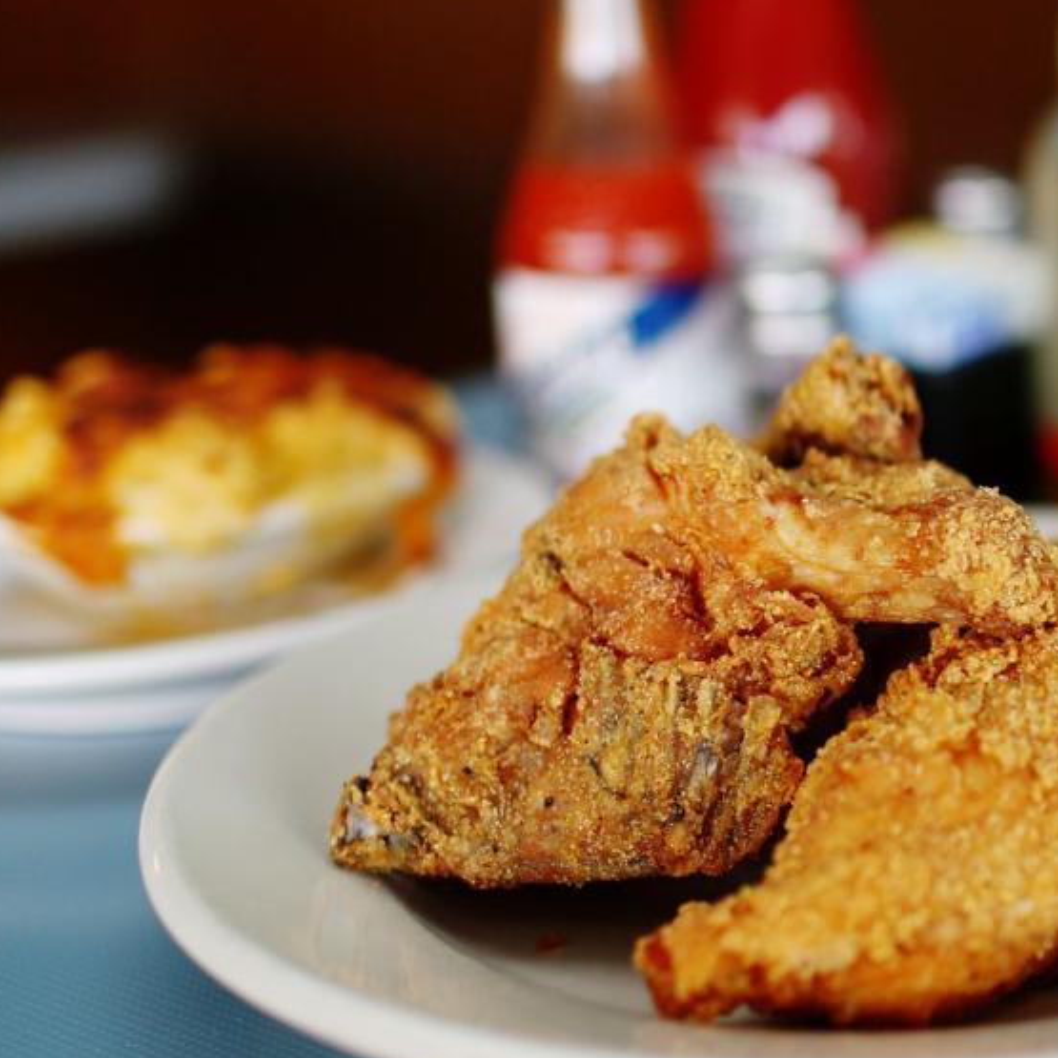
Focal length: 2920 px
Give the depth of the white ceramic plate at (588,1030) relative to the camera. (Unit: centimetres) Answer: 41 cm.
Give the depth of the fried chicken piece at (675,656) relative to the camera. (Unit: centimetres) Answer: 47 cm.
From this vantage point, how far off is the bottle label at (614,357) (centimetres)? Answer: 74 cm.
